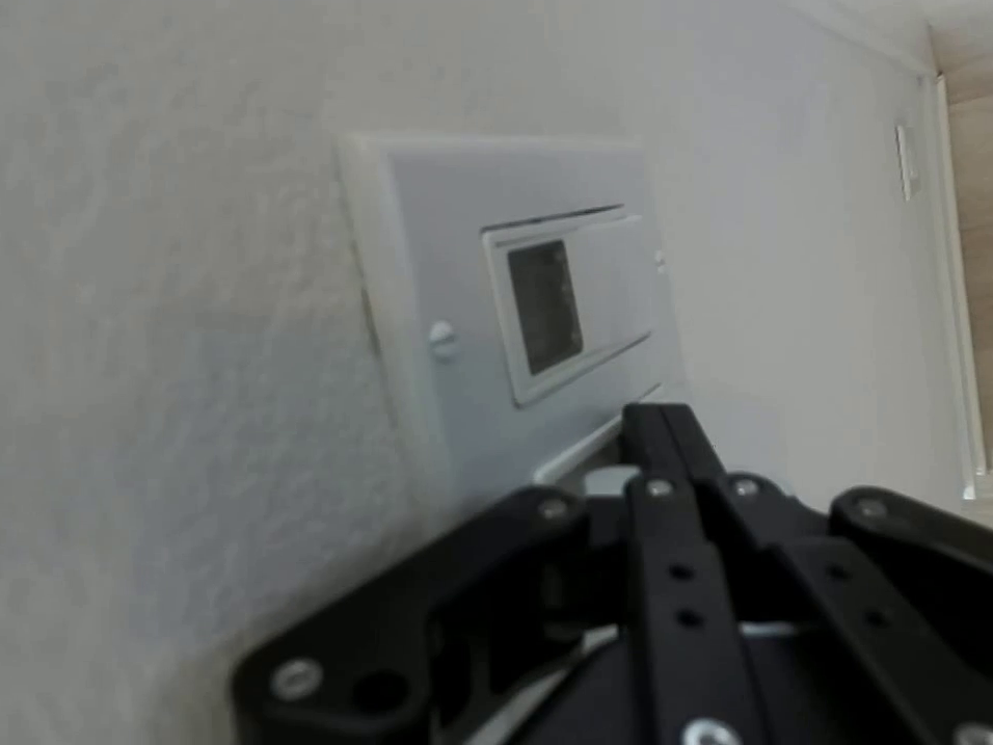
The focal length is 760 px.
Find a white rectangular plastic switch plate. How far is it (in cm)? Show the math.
Pixel: (504, 221)
Edges: (487, 137), (554, 473)
Apparent size = sqrt((554 - 487)^2 + (473 - 137)^2) = 343 px
Real size ≈ 6.4 cm
Distance = focal length * real size / apparent size = 760 * 6.4 / 343 = 14.2 cm
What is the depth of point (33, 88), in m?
0.081
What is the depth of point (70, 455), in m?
0.081
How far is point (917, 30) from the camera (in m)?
0.960
